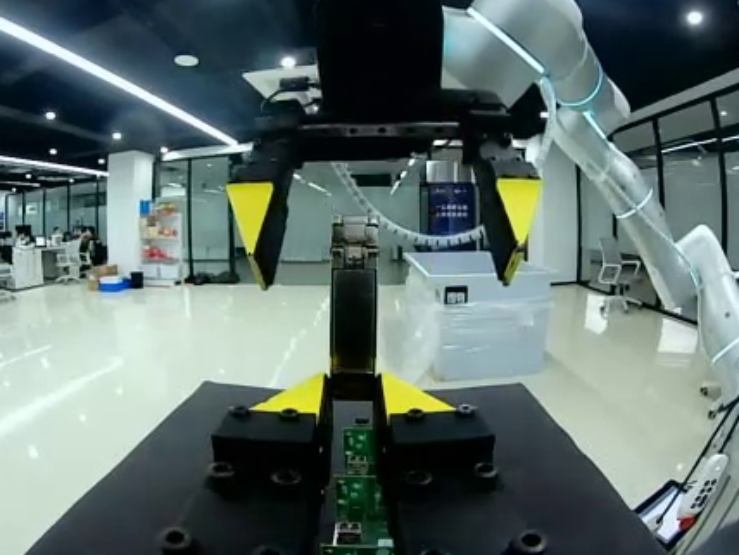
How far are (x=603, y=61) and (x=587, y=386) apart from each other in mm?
3069

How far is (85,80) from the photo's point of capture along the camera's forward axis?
8.596ft

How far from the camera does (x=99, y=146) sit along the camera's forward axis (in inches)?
187.55

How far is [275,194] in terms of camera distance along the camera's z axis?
0.158 m

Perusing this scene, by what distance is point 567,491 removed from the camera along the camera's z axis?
0.369 metres

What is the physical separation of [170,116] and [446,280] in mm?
4441

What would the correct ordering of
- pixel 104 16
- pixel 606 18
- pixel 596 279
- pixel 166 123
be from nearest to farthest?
pixel 104 16, pixel 606 18, pixel 166 123, pixel 596 279

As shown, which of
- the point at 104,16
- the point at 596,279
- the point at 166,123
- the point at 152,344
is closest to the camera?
the point at 104,16

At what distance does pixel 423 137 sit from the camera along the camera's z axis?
7.11 inches

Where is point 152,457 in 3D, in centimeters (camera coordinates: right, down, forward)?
(-32.4, 28.4, 43.3)

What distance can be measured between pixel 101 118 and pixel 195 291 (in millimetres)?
3014

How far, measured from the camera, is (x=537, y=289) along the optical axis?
7.570 ft

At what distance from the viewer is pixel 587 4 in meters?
1.810

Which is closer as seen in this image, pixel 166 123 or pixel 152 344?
pixel 152 344

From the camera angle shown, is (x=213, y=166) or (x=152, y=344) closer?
(x=152, y=344)

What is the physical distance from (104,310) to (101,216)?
2.762 metres

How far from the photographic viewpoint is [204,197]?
5.629 m

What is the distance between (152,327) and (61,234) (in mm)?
3987

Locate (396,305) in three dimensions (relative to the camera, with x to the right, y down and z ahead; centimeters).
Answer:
(31.2, 32.5, 425.4)

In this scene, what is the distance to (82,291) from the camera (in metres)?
4.615

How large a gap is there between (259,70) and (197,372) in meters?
2.850

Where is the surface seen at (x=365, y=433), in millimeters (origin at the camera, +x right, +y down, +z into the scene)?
(-4, 151, 329)

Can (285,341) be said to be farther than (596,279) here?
No
